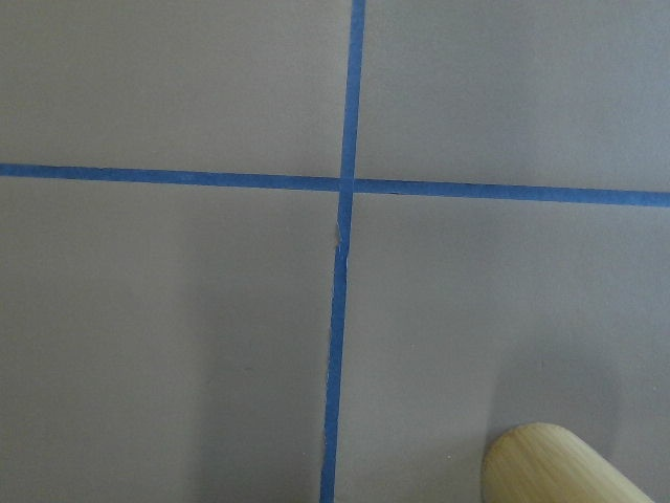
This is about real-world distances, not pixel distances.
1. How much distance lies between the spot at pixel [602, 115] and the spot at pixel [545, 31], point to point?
7.2 cm
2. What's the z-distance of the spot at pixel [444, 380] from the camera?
34.4 cm
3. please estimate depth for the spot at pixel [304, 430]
35.1 cm
